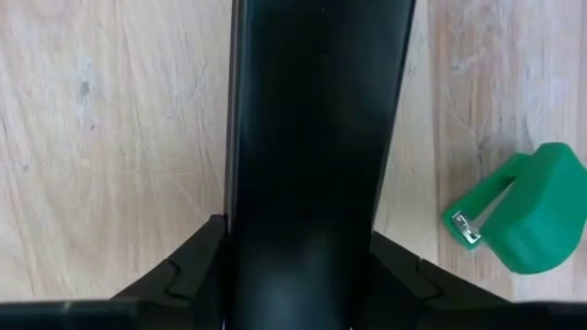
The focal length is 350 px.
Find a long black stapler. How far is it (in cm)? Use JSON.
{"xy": [320, 131], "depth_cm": 6.9}
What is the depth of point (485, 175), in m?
0.11
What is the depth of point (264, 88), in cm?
6.7
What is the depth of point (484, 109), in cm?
10.8
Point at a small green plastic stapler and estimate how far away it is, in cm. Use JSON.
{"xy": [528, 211], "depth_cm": 8.8}
